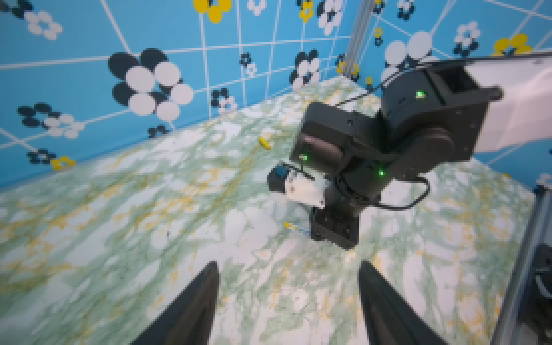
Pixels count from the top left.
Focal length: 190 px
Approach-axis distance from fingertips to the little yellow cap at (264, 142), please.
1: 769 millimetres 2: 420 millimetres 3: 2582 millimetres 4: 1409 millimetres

2

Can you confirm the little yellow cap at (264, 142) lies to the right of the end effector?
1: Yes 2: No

2

